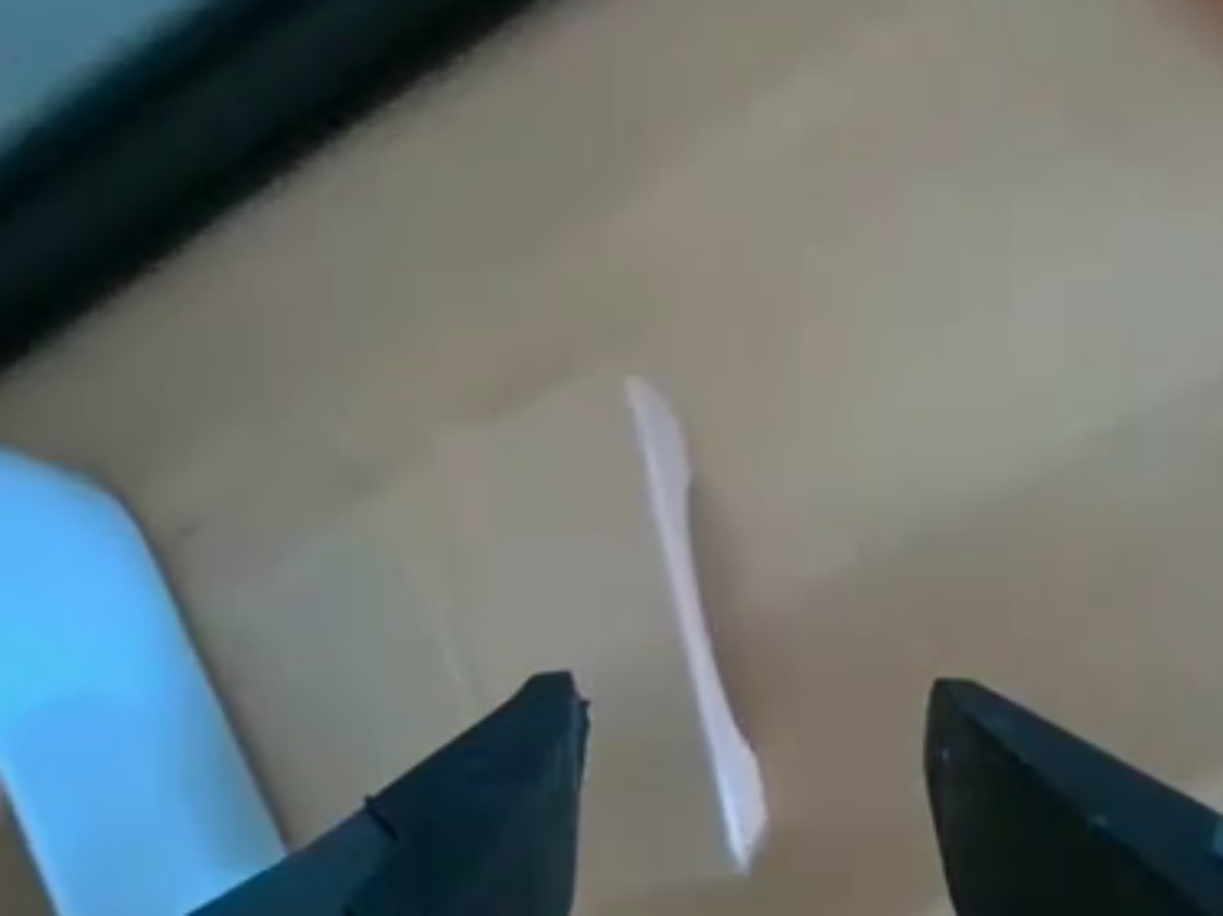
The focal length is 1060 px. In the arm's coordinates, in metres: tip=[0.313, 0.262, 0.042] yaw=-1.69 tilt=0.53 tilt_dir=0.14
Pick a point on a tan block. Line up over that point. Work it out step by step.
Tan block: at (585, 614)
Going straight down, the gripper lands at: (773, 738)
Error right in the image ≈ -0.023 m
Error up in the image ≈ 0.015 m
Image right, in the arm's axes = (cos(yaw), sin(yaw)) = (cos(-1.69), sin(-1.69)) = (-0.119, -0.993)
Image up, in the arm's axes = (-sin(yaw), cos(yaw)) = (0.993, -0.119)
Move = error right · image right + error up · image up = -0.023 · (-0.119, -0.993) + 0.015 · (0.993, -0.119) = (0.018, 0.021) m
New position = tip + move = (0.313, 0.262) + (0.018, 0.021) = (0.331, 0.283) m
Distance to move = √(0.018² + 0.021²) = 0.028 m
Lined up to begin with (within 0.02 m)? 0.028 ≥ 0.02, so no
